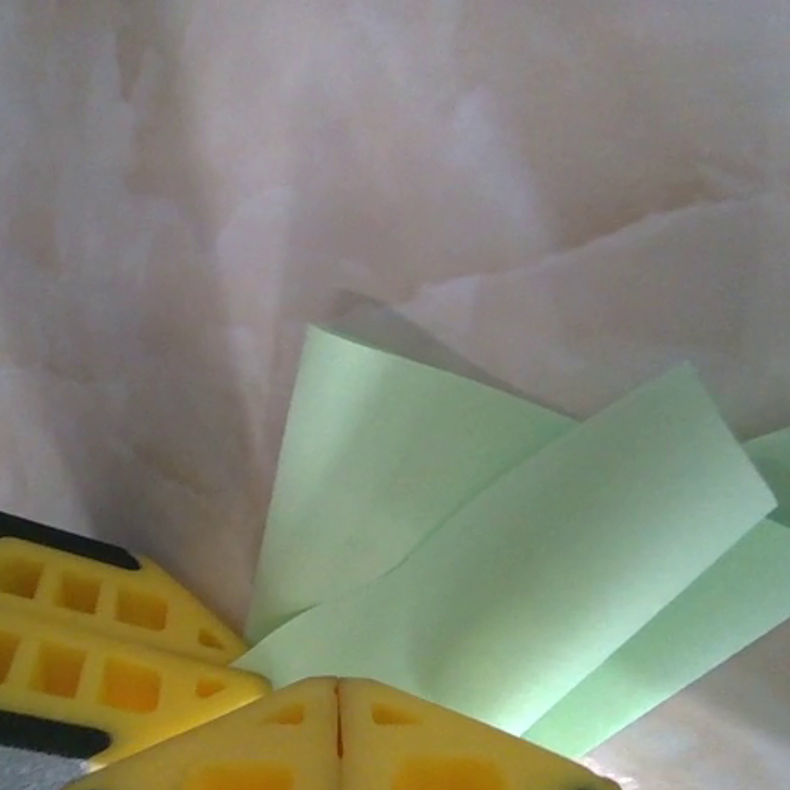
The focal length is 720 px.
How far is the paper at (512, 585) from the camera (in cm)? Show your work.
True size ≈ 3.0 cm
Edge pixels: (459, 509), (578, 681)
Size in the image = sqrt((578 - 459)^2 + (681 - 509)^2) = 209 px
Depth = focal length * true size / size in the image = 720 * 3.0 / 209 = 10.3 cm
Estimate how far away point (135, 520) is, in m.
0.16
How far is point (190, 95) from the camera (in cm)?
13.2
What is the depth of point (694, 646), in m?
0.10
